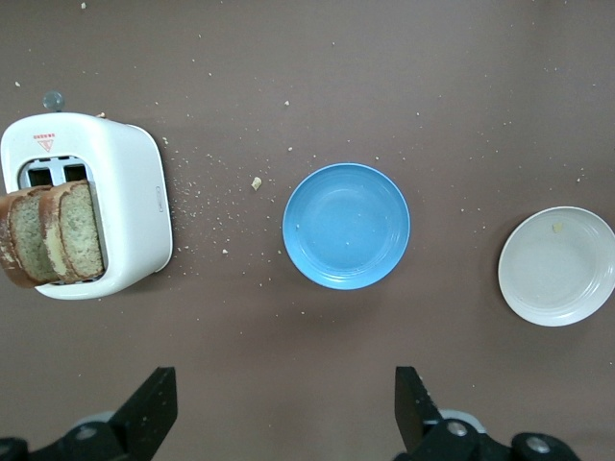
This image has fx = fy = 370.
(1) In the picture, is moving to the toaster at <59, 148> from the centre a move towards or away from the left edge? Answer in JSON.
Solution: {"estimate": "towards"}
(2) Would nudging the toaster at <59, 148> a little to the left in the camera's view make the gap between the toaster at <59, 148> and the gripper smaller or larger? Answer in JSON.
Solution: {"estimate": "larger"}
